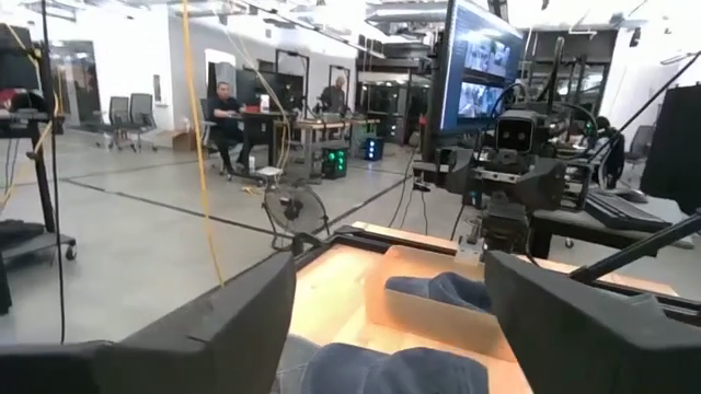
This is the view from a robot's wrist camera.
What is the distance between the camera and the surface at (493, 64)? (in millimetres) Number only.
1360
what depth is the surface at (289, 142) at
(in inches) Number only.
187.7
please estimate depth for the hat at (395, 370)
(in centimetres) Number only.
38.2
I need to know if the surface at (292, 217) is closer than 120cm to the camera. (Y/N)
N
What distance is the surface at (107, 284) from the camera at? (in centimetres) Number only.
217.1
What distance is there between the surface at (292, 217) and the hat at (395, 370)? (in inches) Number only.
98.2
